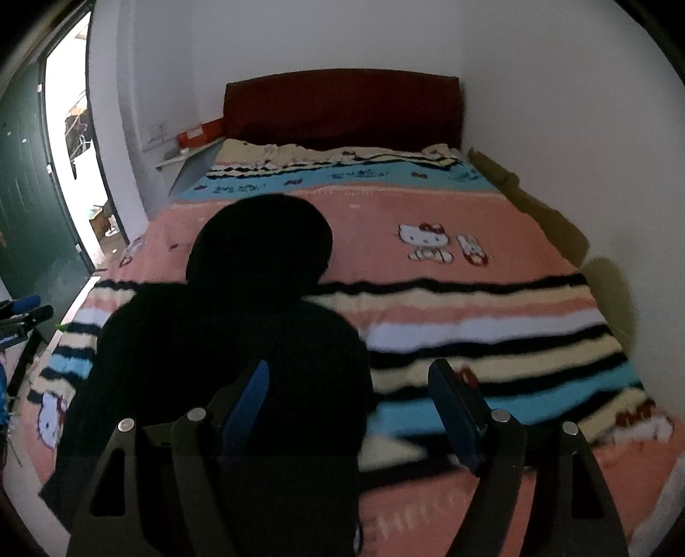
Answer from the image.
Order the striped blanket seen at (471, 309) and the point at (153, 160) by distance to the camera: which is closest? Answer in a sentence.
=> Depth-wise, of the striped blanket seen at (471, 309) and the point at (153, 160), the nearer is the striped blanket seen at (471, 309).
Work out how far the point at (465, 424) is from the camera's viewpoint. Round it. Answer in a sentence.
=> The range from the camera to the point at (465, 424) is 3 inches.
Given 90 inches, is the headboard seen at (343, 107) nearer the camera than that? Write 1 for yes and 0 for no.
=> 1
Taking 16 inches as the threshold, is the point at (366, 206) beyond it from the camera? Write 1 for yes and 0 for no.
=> 1
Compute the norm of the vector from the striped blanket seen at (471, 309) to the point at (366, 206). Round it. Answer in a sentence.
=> The distance from the striped blanket seen at (471, 309) to the point at (366, 206) is 20 inches.
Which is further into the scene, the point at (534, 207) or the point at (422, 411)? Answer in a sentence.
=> For the point at (534, 207) versus the point at (422, 411), the deeper object is the point at (534, 207).
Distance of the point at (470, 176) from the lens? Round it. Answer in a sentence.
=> Along the camera's viewing axis, the point at (470, 176) is 39 inches out.
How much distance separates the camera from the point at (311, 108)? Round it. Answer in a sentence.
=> The camera is separated from the point at (311, 108) by 49 inches.
